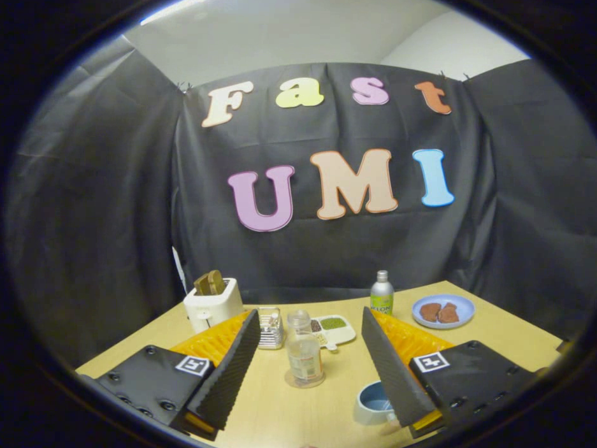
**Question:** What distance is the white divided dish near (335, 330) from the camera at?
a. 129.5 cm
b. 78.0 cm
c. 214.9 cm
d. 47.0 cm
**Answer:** d.

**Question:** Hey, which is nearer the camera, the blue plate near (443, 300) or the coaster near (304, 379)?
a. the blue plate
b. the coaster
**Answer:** b.

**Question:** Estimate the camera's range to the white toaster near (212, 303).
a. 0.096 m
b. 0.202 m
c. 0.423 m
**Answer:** c.

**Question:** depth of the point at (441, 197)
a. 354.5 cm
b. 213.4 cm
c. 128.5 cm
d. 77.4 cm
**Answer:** d.

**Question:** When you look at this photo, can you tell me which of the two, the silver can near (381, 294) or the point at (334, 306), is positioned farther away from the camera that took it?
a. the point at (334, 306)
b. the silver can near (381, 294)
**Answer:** a.

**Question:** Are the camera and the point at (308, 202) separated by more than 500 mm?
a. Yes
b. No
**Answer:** a.

